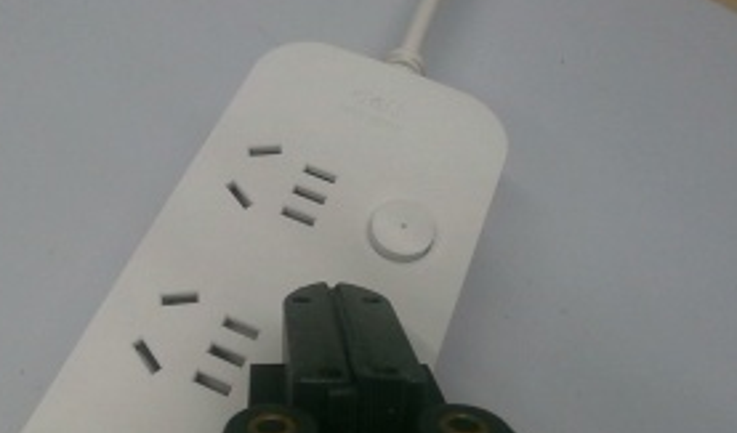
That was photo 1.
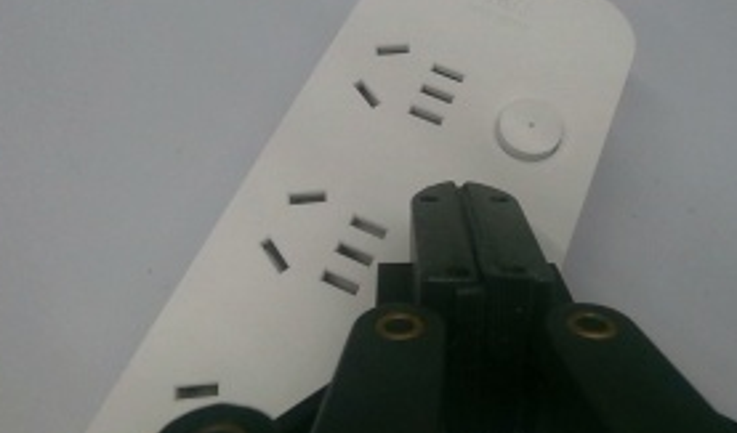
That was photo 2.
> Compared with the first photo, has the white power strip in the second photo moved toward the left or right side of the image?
Right.
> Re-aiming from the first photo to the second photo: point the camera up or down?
Down.
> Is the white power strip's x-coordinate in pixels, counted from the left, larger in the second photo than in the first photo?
Yes.
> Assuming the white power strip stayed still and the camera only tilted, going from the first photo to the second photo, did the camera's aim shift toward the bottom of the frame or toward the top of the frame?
Toward the bottom of the frame.
